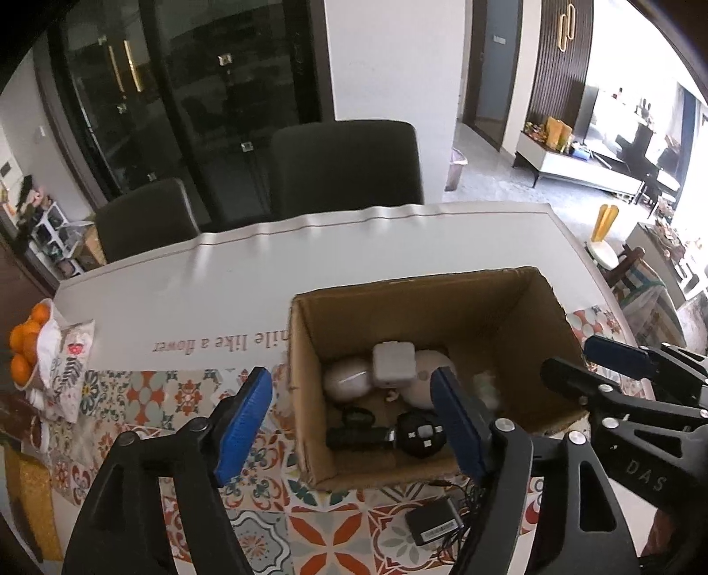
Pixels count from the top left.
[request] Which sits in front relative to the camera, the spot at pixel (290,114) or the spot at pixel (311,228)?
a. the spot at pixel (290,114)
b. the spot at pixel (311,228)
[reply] b
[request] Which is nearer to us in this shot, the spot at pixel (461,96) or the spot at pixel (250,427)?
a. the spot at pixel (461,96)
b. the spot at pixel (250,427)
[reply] b
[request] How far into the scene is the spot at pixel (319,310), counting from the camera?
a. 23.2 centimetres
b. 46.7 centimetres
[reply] a
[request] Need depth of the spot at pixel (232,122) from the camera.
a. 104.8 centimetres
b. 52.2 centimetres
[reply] a
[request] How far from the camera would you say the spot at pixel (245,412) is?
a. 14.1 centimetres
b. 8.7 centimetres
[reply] b
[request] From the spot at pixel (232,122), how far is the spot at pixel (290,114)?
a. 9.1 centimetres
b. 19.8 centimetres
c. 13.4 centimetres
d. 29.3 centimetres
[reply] d
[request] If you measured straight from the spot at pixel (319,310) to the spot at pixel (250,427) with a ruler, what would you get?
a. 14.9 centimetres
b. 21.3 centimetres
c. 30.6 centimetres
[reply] a
